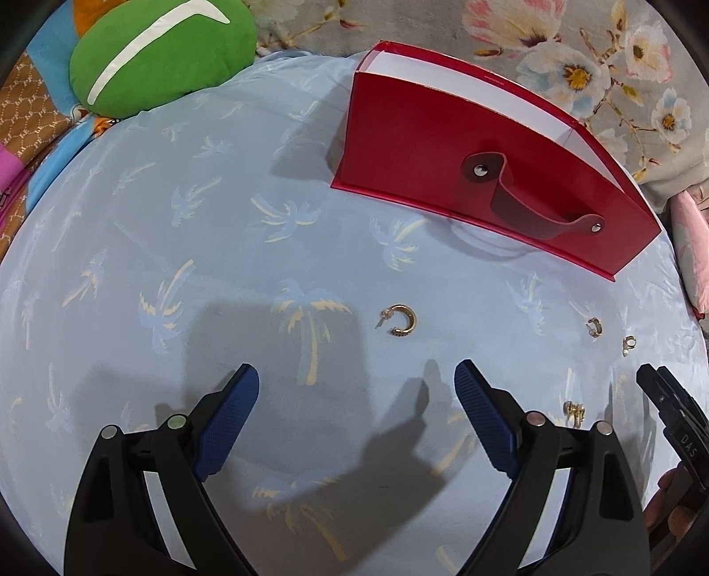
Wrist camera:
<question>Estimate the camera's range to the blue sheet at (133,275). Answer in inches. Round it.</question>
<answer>5</answer>
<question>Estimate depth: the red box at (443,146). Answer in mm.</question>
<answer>154</answer>
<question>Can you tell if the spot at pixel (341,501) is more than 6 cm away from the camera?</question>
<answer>Yes.</answer>
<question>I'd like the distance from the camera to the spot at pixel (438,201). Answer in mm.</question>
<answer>194</answer>
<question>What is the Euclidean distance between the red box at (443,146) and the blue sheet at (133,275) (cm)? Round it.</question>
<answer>22</answer>
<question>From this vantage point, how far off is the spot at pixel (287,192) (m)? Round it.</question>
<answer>0.19</answer>
